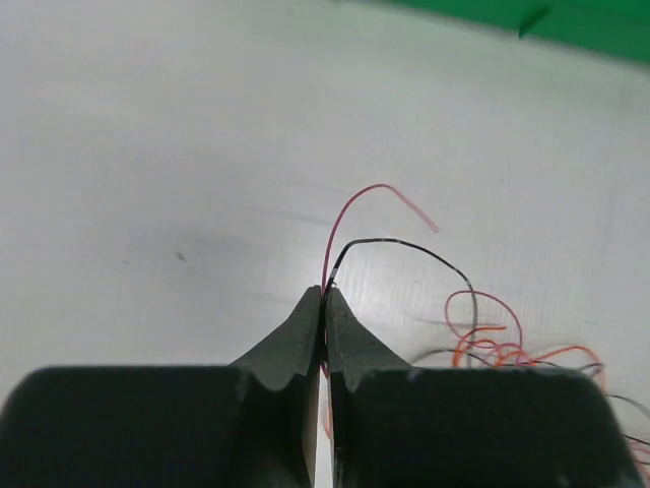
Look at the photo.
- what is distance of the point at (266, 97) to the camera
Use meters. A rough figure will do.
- 0.26 m
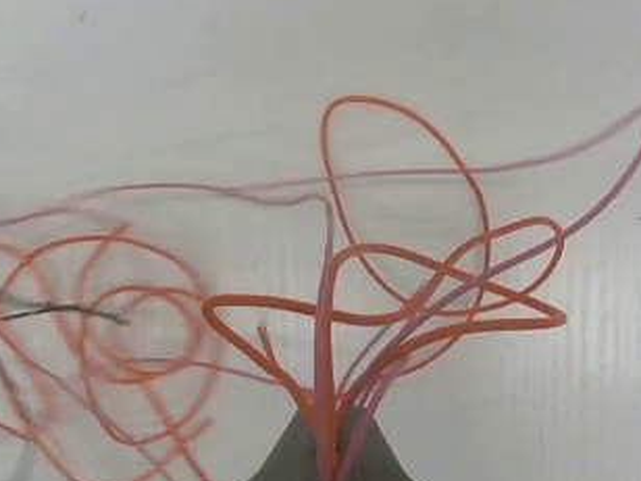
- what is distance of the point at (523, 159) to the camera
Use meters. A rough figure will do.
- 0.28 m
